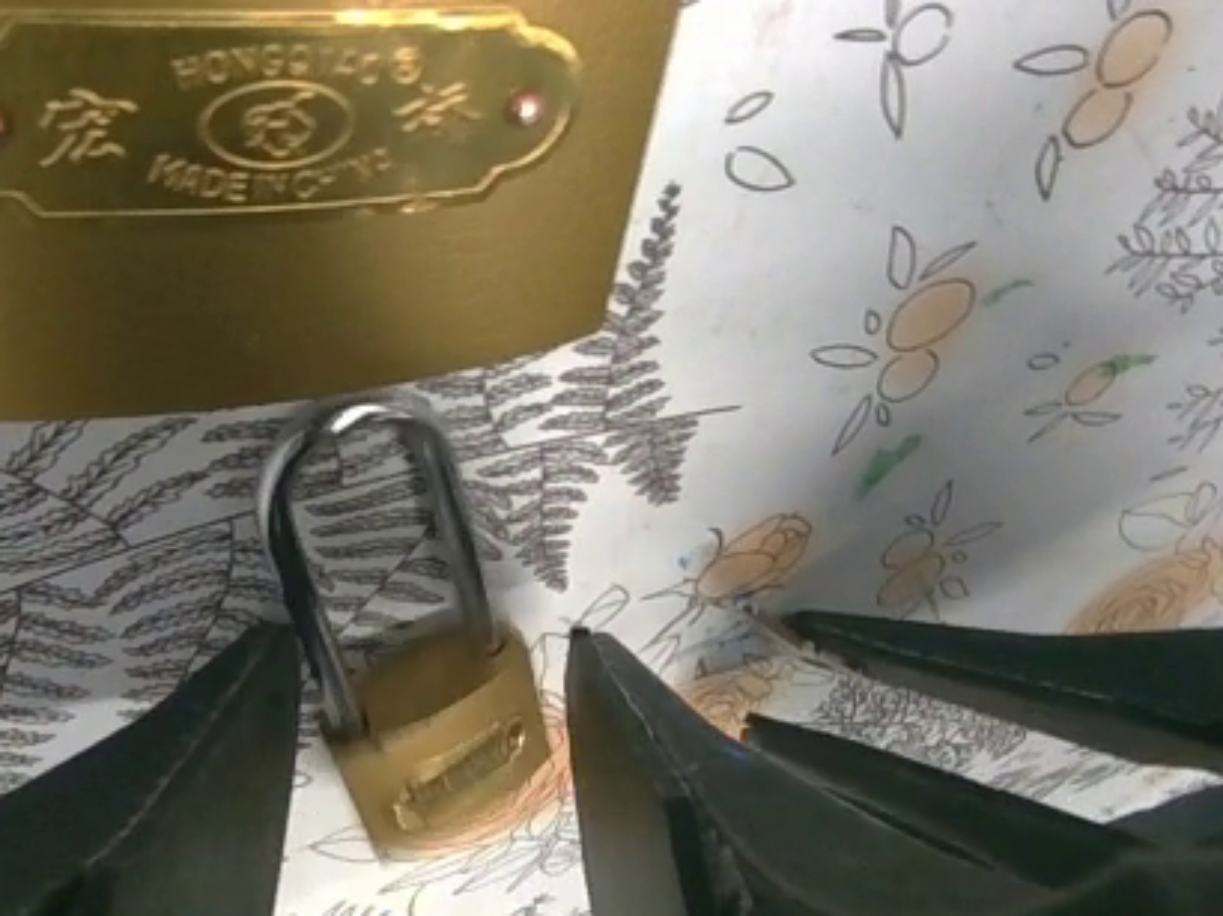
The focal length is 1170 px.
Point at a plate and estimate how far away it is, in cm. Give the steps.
Position in the image: (240, 108)
Endpoints: (238, 13), (238, 213)
Apparent size = 213 - 13 = 200 px
Actual size ≈ 1.4 cm
Depth = focal length * actual size / apparent size = 1170 * 1.4 / 200 = 8.2 cm
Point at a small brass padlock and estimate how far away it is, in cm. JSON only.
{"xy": [419, 726], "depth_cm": 15.5}
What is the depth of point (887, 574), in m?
0.192
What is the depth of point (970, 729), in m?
0.249
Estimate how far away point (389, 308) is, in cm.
9.8
